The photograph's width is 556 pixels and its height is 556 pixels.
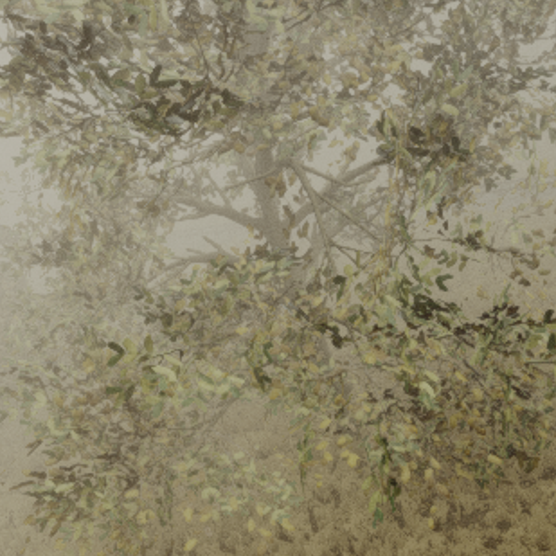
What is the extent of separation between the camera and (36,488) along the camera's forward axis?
289 inches

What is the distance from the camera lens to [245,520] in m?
11.4

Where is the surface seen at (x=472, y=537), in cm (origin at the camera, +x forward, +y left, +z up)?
(915, -315, -419)

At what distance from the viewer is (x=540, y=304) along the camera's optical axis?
1671 cm

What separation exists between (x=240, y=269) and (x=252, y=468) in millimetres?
3480

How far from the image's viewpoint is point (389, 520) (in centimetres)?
1039

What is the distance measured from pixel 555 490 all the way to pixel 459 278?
10.9 meters

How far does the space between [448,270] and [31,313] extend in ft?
45.5

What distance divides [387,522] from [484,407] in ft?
9.57

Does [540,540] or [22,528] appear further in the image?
[22,528]

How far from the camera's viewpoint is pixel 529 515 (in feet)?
32.2

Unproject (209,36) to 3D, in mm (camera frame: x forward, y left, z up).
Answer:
(5851, 678, 2425)

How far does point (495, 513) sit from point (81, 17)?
977 cm

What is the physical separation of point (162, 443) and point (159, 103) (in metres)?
6.39

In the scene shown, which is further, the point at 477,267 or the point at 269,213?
the point at 477,267

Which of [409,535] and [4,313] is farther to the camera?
[4,313]

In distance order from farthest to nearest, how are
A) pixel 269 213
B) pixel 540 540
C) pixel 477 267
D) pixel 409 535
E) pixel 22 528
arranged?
pixel 477 267, pixel 22 528, pixel 269 213, pixel 409 535, pixel 540 540

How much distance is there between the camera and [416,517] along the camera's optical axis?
32.5 ft

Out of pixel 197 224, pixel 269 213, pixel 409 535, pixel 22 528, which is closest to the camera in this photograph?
pixel 409 535

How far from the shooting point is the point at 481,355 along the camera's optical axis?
242 inches

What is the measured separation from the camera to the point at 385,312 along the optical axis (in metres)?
6.18

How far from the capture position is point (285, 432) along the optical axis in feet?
45.2

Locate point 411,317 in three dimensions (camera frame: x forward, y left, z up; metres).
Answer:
(6.65, -1.56, -0.47)
